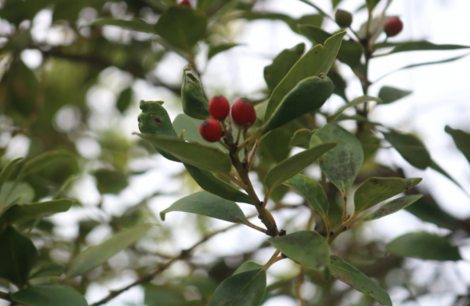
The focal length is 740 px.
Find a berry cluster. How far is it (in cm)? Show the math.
Pixel: (222, 113)
Endpoints: (199, 130), (252, 105)
Span in the image = √((252 - 199)² + (130 - 105)²) = 59 px
Real span ≈ 2.1 cm
Distance from the camera = focal length × real span / span in the image = 740 × 2.1 / 59 = 26.3 cm
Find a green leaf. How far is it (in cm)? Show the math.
Pixel: (192, 153)
Endpoints: (136, 133), (231, 166)
Span in the image = √((231 - 136)² + (166 - 133)²) = 101 px
Real span ≈ 3.4 cm
Distance from the camera = focal length × real span / span in the image = 740 × 3.4 / 101 = 24.9 cm
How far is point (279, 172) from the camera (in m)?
0.272
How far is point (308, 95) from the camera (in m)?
0.252
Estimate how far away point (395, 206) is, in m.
0.290
